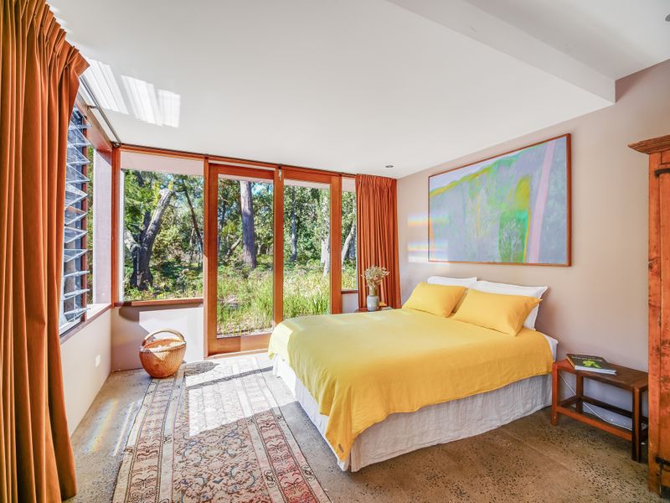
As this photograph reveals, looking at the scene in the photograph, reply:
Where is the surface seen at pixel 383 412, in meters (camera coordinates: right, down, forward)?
(0.29, 0.96, 1.90)

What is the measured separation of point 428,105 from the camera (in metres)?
2.54

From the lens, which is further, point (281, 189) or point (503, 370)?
point (281, 189)

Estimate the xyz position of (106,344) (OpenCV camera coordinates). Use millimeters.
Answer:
(-2389, 978, 3312)

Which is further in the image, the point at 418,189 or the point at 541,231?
the point at 418,189

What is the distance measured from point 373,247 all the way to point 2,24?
410 cm

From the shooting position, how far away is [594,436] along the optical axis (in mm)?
2305

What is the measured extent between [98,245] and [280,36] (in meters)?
2.92

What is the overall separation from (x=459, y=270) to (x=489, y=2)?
2.78 meters

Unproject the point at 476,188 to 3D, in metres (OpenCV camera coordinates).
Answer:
(1.62, -0.72, 3.60)

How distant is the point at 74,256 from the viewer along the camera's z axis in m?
2.52

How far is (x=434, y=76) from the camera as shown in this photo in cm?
212

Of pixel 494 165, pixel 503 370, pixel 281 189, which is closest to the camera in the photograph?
pixel 503 370

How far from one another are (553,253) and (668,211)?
1.17 meters

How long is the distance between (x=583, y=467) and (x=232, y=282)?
3.66 meters

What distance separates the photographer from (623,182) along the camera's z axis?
241 cm

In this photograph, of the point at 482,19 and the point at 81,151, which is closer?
the point at 482,19

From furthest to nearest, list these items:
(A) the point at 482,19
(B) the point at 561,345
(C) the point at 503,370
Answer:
(B) the point at 561,345
(C) the point at 503,370
(A) the point at 482,19

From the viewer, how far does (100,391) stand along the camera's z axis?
9.74 ft

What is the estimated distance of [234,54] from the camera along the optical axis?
74.9 inches

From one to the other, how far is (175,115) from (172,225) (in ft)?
4.94

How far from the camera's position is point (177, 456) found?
6.73ft

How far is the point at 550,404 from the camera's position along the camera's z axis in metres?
2.75
